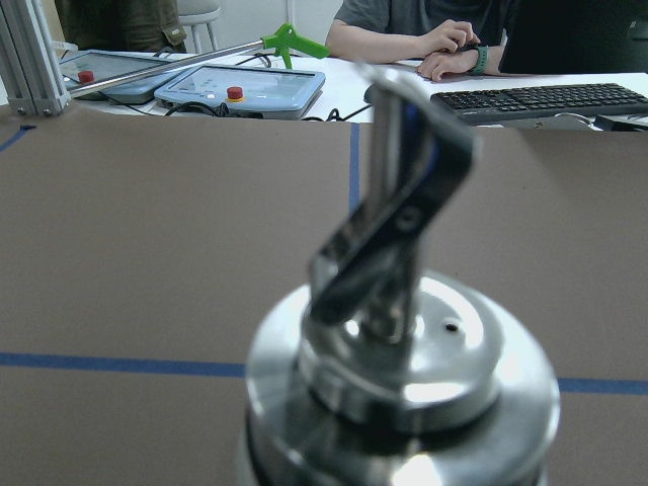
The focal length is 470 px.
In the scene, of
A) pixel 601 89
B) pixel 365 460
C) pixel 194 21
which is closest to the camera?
pixel 365 460

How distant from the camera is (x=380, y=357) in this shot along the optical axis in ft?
0.522

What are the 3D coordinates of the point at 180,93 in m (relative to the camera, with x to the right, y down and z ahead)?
(-0.277, -0.284, 0.898)

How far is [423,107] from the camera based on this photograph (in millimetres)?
126

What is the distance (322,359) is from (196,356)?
0.523 ft

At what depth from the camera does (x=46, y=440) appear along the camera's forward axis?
248 mm

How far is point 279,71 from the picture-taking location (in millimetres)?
1016

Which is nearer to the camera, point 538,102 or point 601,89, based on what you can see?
point 538,102

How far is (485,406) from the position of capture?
16.0 cm

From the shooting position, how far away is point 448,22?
3.539 ft

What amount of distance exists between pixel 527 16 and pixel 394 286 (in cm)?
61.6

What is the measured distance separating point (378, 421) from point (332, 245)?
60mm

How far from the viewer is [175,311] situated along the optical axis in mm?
327

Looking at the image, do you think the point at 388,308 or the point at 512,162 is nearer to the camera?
the point at 388,308

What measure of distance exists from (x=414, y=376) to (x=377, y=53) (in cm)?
113.7

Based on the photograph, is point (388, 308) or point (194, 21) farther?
point (194, 21)

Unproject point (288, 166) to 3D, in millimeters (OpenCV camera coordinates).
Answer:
(-40, -81, 508)

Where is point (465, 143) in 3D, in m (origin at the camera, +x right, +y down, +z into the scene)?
(0.038, -0.027, 0.127)

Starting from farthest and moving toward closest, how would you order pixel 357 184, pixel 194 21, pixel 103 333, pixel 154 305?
pixel 194 21
pixel 357 184
pixel 154 305
pixel 103 333

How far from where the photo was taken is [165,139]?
0.556 meters

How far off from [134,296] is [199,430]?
0.126m

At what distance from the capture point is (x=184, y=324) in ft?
1.043

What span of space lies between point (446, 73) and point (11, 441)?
109.4 centimetres
